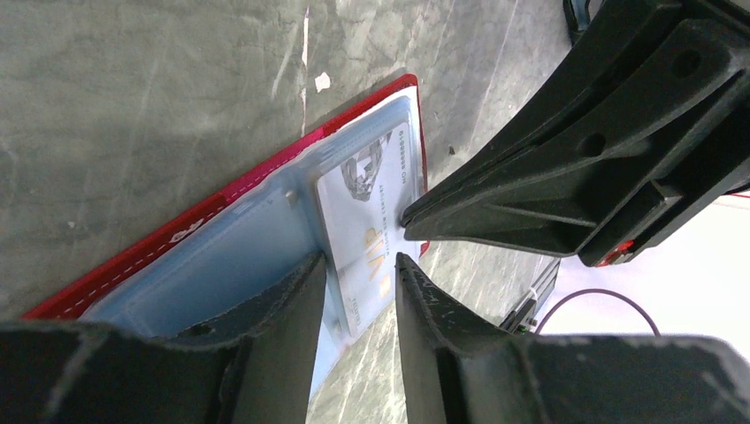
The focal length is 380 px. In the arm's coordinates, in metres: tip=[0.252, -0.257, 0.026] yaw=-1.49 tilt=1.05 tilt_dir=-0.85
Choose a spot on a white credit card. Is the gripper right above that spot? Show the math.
White credit card: at (368, 189)
Going straight down, the gripper lands at: (345, 254)
Error right in the picture ≈ 0.013 m
Error up in the picture ≈ 0.024 m
Picture right, in the arm's axes = (cos(yaw), sin(yaw)) = (cos(-1.49), sin(-1.49)) = (0.081, -0.997)
Picture up, in the arm's axes = (-sin(yaw), cos(yaw)) = (0.997, 0.081)
Move = error right * picture right + error up * picture up = 0.013 * (0.081, -0.997) + 0.024 * (0.997, 0.081) = (0.025, -0.011) m
Target = tip + move = (0.252, -0.257) + (0.025, -0.011) = (0.277, -0.268) m
Length of the move = sqrt(0.025^2 + (-0.011)^2) = 0.027 m
Lined up (within 0.02 m)? 0.027 >= 0.02, so no
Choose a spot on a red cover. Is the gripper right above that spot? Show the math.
Red cover: at (69, 302)
Going straight down, the gripper lands at: (345, 254)
Error right in the picture ≈ -0.086 m
Error up in the picture ≈ 0.017 m (measured parallel to the ground, though from here the point appears below the landing spot)
Picture right, in the arm's axes = (cos(yaw), sin(yaw)) = (cos(-1.49), sin(-1.49)) = (0.081, -0.997)
Picture up, in the arm's axes = (-sin(yaw), cos(yaw)) = (0.997, 0.081)
Move = error right * picture right + error up * picture up = -0.086 * (0.081, -0.997) + 0.017 * (0.997, 0.081) = (0.010, 0.087) m
Target = tip + move = (0.252, -0.257) + (0.010, 0.087) = (0.262, -0.170) m
Length of the move = sqrt(0.010^2 + 0.087^2) = 0.088 m
Lined up (within 0.02 m)? 0.088 >= 0.02, so no
